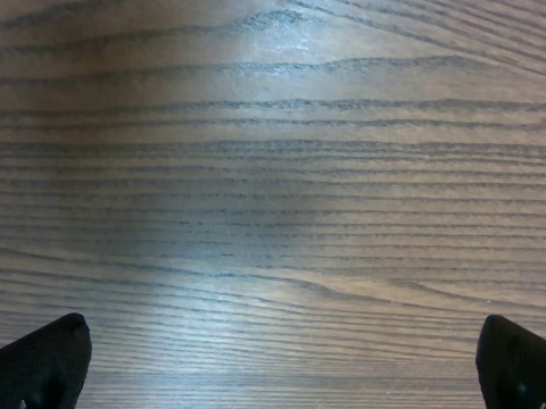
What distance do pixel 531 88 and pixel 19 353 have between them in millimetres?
224

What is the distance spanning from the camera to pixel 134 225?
17.1 centimetres

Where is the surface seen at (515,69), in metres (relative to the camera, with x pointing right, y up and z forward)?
(0.116, 0.064, 0.173)

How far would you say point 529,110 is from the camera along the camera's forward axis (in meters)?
0.183

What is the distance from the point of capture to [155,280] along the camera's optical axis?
0.183 metres

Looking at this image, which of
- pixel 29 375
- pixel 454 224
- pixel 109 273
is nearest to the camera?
pixel 29 375

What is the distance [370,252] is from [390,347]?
7.2 cm

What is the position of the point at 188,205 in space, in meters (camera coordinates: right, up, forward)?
(-0.039, 0.000, 0.172)

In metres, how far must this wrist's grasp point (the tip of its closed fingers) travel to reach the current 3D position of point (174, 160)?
0.097

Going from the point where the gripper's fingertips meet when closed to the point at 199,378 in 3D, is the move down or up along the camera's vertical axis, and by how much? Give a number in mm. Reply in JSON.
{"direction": "down", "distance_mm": 66}

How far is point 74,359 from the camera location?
0.297 feet

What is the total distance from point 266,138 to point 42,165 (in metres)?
0.095

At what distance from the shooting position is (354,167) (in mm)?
178

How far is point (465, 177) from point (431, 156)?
2.5 cm

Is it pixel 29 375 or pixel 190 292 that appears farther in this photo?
pixel 190 292

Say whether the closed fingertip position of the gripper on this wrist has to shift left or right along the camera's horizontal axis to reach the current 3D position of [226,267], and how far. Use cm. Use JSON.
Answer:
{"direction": "left", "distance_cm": 2.4}

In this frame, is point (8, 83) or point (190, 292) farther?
point (190, 292)

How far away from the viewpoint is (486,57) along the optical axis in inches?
6.65

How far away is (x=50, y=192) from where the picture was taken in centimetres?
15.9

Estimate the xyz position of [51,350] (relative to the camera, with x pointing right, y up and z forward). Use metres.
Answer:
(-0.049, -0.032, 0.082)

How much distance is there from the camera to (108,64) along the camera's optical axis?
0.145 meters

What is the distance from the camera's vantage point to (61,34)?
0.139 metres

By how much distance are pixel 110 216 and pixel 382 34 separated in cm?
14.4

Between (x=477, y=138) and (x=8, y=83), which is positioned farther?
(x=477, y=138)

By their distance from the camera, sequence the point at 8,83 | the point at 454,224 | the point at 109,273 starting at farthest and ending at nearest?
the point at 454,224
the point at 109,273
the point at 8,83

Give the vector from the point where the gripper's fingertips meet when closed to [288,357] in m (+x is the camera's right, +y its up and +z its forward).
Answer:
(0.009, -0.056, 0.121)

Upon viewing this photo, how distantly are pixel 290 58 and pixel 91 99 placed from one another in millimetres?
83
